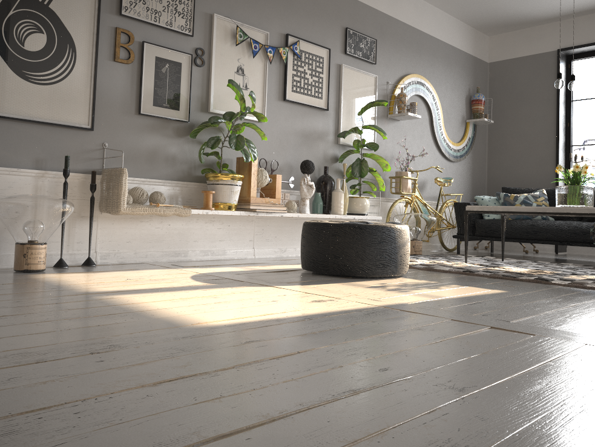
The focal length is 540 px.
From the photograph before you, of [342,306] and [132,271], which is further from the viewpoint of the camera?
[132,271]

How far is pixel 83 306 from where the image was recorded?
2.08 m

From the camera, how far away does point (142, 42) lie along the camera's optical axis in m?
3.74

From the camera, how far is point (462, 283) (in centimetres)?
330

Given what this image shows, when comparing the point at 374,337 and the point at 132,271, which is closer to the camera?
the point at 374,337

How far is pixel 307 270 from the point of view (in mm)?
3506

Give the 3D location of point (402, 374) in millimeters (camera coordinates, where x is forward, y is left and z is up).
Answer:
(1352, -258, -370)

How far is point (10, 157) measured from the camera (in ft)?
10.5

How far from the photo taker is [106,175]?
354 cm

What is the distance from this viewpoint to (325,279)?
3.23 metres

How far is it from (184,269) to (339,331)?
74.5 inches

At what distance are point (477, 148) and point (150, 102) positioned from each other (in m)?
4.97

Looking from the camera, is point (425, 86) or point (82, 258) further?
point (425, 86)

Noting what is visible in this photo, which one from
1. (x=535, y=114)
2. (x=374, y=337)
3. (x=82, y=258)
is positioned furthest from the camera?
(x=535, y=114)

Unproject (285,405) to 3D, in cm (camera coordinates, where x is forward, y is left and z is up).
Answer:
(109, 2, -36)

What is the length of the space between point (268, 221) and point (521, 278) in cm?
209

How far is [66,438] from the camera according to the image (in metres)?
0.90

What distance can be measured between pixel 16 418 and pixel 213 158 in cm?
338

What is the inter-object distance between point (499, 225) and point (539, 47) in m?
2.91

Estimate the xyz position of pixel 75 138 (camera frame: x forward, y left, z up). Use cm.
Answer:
(347, 145, 56)

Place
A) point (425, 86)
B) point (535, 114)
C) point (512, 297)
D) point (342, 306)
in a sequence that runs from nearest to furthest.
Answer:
1. point (342, 306)
2. point (512, 297)
3. point (425, 86)
4. point (535, 114)

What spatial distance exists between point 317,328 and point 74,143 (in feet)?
7.84

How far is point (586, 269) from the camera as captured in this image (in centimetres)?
446
